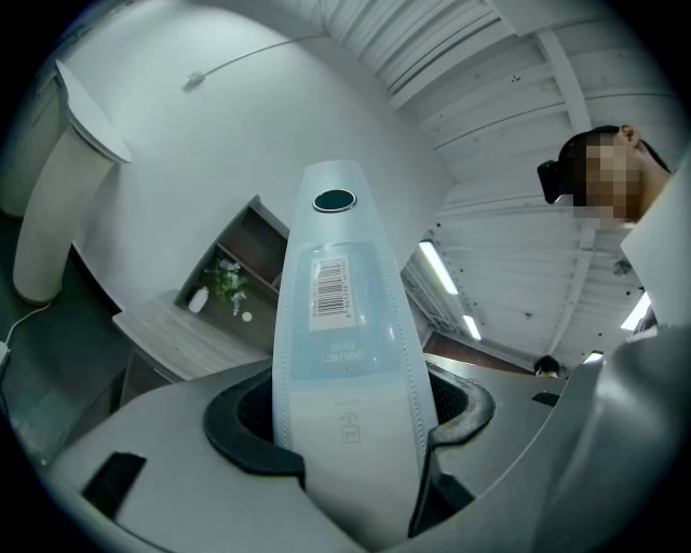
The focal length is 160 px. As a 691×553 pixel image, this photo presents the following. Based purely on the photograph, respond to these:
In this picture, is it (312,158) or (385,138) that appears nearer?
(312,158)

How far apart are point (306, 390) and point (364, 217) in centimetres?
11.1

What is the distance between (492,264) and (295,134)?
8.944ft

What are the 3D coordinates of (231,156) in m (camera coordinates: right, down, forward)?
(-0.618, -0.635, 0.636)

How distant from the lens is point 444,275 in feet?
7.18

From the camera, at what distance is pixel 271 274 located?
2.653 feet

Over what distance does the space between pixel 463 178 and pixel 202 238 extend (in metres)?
2.20

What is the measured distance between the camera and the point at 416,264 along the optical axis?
3.16 meters

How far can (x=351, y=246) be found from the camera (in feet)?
0.34

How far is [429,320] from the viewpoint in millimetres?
4883

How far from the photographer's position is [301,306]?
0.287 ft

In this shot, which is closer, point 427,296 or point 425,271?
point 425,271

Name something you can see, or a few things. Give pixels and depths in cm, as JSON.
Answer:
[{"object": "barcode label", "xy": [332, 290], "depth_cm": 9.1}]

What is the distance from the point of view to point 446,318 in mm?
4107

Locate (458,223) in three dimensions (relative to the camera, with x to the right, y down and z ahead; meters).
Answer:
(1.426, -0.690, 1.837)

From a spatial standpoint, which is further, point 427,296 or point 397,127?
point 427,296

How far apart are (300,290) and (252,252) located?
81.2cm

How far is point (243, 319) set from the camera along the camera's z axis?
29.48 inches
